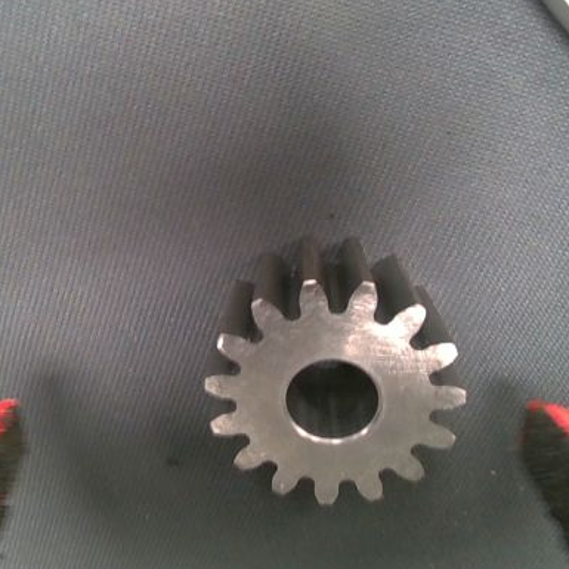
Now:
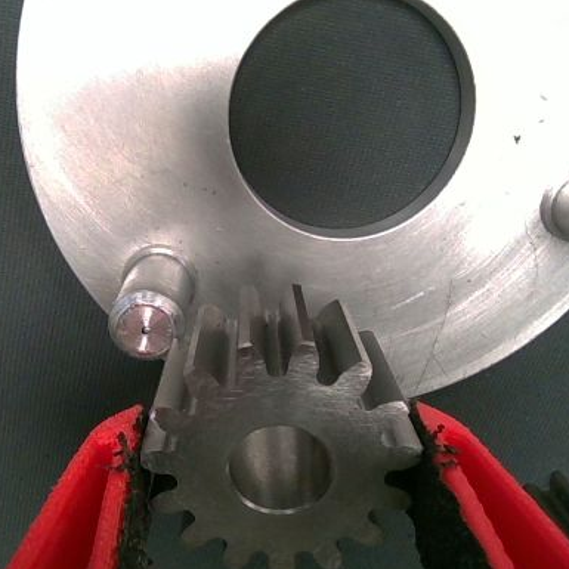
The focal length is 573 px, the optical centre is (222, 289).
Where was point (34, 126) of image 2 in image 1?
out of view
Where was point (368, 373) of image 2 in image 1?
on the gripper
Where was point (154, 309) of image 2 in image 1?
moved
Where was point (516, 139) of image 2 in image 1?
out of view
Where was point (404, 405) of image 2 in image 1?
on the gripper
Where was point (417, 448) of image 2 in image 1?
on the gripper
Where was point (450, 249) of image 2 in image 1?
out of view
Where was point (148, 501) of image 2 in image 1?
on the gripper
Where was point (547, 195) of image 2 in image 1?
out of view
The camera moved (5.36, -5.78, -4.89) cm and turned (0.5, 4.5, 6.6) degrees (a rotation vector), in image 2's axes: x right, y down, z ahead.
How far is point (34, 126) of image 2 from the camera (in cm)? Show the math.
Match in image 1: out of view, so can't triangulate
Estimated depth ≈ 11.8 cm
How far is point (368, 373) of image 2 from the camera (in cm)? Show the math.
Match in image 1: it moves with the camera, so can't triangulate
Estimated depth ≈ 7.7 cm
